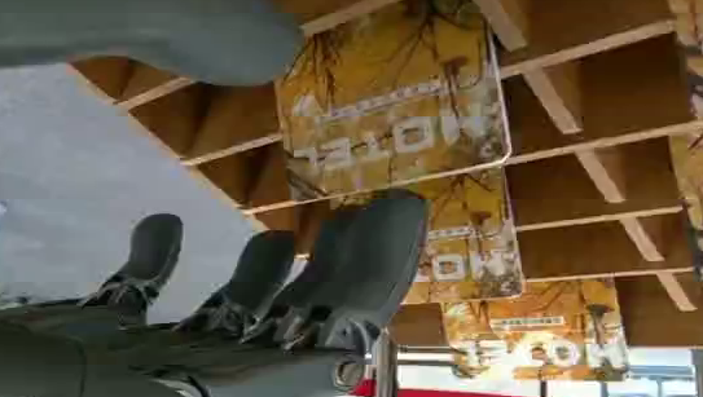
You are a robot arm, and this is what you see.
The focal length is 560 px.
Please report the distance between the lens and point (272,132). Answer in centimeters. Approx. 13.3 centimeters.
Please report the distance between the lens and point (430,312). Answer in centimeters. Approx. 17.9 centimeters.
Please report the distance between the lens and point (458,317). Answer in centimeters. Approx. 16.9 centimeters.
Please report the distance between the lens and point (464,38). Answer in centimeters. Approx. 11.3 centimeters.
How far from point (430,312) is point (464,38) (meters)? Approx. 0.094 meters.
